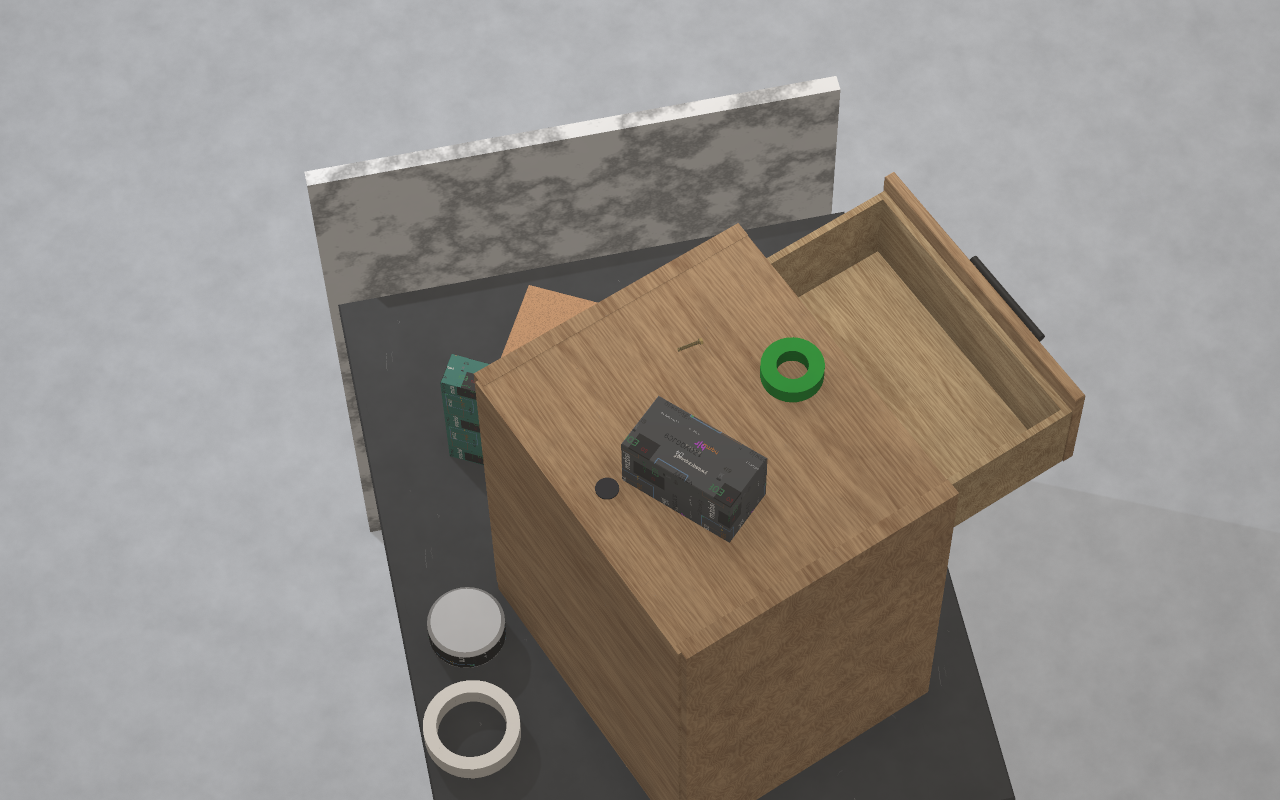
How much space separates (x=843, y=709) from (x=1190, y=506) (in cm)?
118.9

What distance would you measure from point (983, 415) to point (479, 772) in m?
0.661

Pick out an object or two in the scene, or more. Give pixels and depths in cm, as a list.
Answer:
- coin (607, 488): 308.8 cm

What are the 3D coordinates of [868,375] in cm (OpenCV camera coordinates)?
(23.6, -2.5, 331.5)

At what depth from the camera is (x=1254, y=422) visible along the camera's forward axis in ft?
14.650

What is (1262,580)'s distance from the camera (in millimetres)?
4342

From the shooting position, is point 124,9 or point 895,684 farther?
point 124,9

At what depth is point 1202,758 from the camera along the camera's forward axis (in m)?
4.212

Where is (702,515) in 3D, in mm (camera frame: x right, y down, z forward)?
(59, 110, 3047)

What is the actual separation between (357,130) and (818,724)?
66.18 inches

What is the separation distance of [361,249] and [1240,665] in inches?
52.82

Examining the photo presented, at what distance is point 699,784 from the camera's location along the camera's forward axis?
3274mm

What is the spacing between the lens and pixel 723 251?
322.5 cm

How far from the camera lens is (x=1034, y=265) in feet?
15.090

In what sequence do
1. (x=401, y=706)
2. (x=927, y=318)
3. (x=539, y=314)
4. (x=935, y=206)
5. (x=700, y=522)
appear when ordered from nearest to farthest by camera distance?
1. (x=700, y=522)
2. (x=927, y=318)
3. (x=539, y=314)
4. (x=401, y=706)
5. (x=935, y=206)

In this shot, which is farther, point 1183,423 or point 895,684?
point 1183,423

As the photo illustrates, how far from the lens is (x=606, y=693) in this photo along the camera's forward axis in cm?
334.2

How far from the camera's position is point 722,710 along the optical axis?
315.3 centimetres
